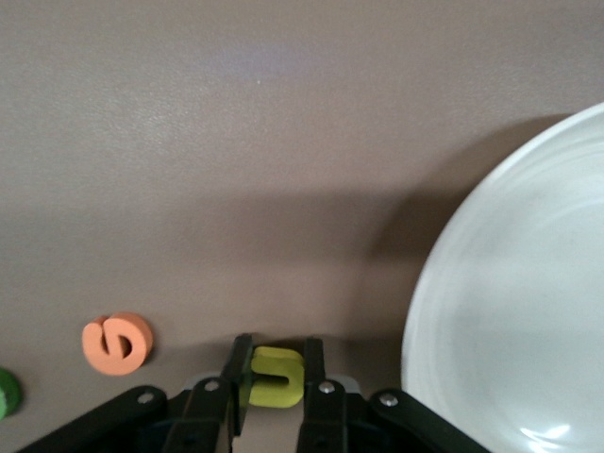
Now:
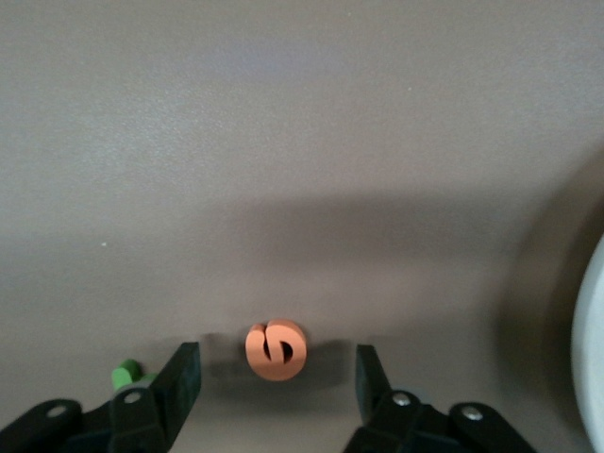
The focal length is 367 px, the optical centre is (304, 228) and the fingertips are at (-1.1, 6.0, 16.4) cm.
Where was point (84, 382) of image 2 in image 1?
out of view
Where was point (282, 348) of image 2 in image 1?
[120, 342]
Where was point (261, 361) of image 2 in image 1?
[99, 355]
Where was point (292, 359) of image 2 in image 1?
[131, 353]
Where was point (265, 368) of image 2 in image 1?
[103, 362]
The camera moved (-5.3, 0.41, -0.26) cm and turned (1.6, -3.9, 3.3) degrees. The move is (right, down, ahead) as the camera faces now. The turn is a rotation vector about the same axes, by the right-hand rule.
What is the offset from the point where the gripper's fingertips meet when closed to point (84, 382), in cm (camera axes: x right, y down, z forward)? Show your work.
Same point in image 1: out of view, so can't triangulate
Depth ≈ 16.6 cm
Right of the camera ≈ -10.1 cm
Down from the camera ≈ 7.1 cm
From the fingertips = (right, down, depth) − fingertips = (-10.1, 7.1, 16.6) − (-1.1, 6.0, 16.4) = (-9.0, 1.1, 0.2) cm
Between the fingers? no
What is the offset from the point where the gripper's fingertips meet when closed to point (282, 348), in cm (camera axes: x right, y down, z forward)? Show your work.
Same point in image 1: (120, 342)
Lens distortion: small
Without the rotation = (120, 342) rotated by (-1.6, 3.9, -3.3) degrees = (156, 359)
Shift in x = 156 − 282 = -126 px
Pixels from centre = 156 − 304 = -148 px
Depth = (focal length × move right − pixels from centre × move ahead) / shift = (367 × (-5.3) − (-148) × (-0.26)) / (-126) = (-1945.1 − 38.48) / (-126) = -1983.58 / (-126) = 15.7 cm
Right of the camera = (x − centre x) × depth / focal length = (282 − 304) × 15.7 / 367 = -0.9 cm
Down from the camera = (y − centre y) × depth / focal length = (348 − 228) × 15.7 / 367 = 5.1 cm
From the fingertips = (right, down, depth) − fingertips = (-0.9, 5.1, 15.7) − (-1.1, 6.0, 16.4) = (0.2, -0.9, -0.7) cm
Between the fingers? yes
